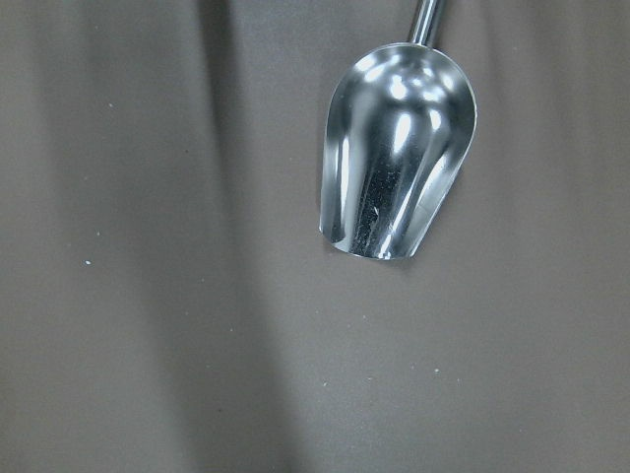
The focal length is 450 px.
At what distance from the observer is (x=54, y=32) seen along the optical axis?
33.3 centimetres

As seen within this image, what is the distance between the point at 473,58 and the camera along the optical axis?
13.12 inches

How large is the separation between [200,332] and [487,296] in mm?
221

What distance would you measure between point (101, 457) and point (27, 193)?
211 mm

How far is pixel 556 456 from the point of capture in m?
0.35

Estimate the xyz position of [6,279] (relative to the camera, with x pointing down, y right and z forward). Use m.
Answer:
(0.034, -0.236, 0.345)

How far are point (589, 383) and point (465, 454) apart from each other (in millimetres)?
110

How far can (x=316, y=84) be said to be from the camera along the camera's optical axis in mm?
335

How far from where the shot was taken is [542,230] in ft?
1.12

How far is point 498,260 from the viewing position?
1.127 ft

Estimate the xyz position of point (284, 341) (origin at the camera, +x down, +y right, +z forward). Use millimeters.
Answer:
(81, -24, 349)

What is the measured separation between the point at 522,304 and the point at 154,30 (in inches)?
13.46

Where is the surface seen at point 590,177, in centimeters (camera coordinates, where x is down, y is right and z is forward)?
(-4.3, 20.4, 33.9)

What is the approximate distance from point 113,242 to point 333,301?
17.2 centimetres

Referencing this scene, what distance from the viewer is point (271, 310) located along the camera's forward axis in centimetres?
34.7

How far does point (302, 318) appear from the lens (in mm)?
347

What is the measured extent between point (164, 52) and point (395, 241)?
8.58 inches

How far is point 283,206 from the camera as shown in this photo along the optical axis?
1.121 feet
